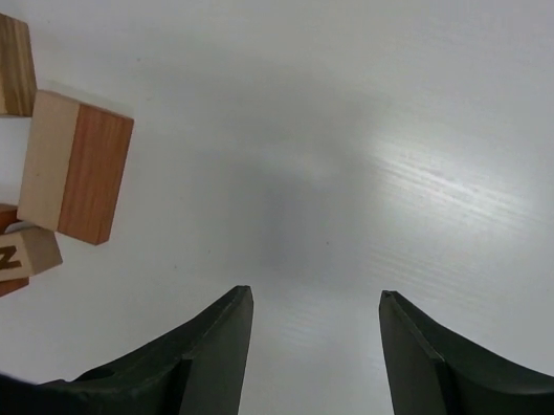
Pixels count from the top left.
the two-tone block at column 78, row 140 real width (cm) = 6
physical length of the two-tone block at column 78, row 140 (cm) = 9
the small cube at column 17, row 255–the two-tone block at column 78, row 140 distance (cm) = 9
